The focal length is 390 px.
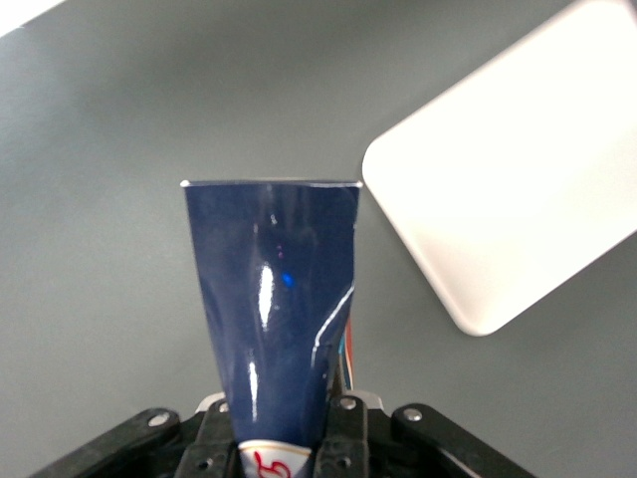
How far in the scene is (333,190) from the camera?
8.8 centimetres

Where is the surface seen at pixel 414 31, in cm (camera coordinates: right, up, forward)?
(11.5, 26.2, 47.2)

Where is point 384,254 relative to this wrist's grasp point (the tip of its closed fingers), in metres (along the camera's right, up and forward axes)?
(0.090, 0.040, 0.309)

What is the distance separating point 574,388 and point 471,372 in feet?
0.443

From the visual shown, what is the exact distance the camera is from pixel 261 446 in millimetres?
89

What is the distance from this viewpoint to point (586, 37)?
0.470 meters

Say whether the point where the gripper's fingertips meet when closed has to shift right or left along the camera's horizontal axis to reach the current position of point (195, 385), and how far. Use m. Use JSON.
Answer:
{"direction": "left", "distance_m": 0.140}

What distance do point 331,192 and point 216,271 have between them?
31 mm

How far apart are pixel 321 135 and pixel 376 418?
0.399m

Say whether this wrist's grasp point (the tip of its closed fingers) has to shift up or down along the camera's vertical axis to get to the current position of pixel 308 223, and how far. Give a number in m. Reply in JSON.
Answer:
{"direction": "up", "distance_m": 0.057}

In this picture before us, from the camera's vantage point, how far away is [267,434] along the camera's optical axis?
89 mm

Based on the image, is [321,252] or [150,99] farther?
[150,99]

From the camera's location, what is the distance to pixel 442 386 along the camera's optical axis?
0.485 metres

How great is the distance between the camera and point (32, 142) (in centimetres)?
44.4

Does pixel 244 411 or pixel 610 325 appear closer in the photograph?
pixel 244 411

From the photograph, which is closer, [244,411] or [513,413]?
[244,411]

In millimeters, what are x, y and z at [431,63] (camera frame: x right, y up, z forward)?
(136, 223, 474)

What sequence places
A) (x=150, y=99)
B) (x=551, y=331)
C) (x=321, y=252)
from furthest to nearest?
(x=551, y=331) > (x=150, y=99) > (x=321, y=252)

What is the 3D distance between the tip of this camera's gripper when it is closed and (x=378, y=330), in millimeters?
332

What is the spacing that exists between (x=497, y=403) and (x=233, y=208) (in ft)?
1.684

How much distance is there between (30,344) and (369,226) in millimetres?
426

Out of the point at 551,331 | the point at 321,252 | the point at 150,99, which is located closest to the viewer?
the point at 321,252

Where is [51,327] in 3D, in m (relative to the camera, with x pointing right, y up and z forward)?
(-0.319, -0.098, 0.453)

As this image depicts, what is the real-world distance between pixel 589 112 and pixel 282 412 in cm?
55.3

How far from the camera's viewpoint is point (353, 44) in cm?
46.7

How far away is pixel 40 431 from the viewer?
45.8 centimetres

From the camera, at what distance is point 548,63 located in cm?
46.8
